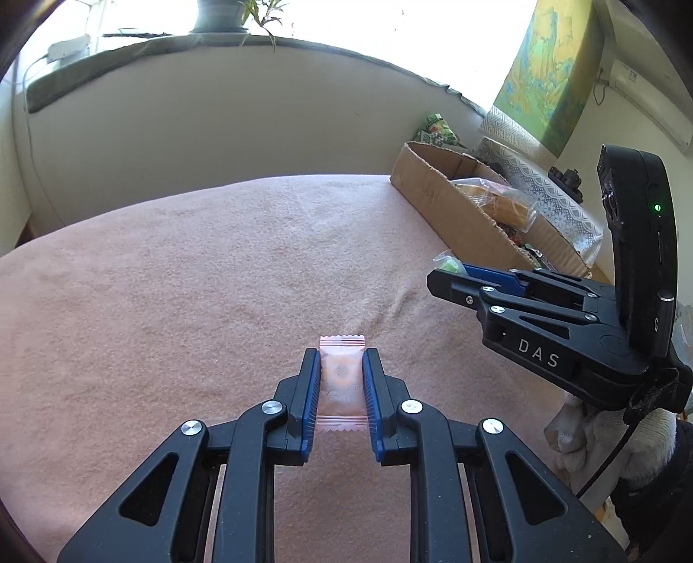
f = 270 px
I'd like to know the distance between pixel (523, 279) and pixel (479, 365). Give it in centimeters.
~7.1 centimeters
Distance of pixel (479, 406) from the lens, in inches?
6.0 inches, roughly.
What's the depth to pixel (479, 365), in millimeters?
175 millimeters.
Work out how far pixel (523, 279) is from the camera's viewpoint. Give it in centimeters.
The depth is 15.5 centimeters.
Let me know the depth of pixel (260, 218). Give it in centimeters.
Roughly 22.4 centimeters.
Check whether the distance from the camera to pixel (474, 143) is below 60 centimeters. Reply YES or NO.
NO.
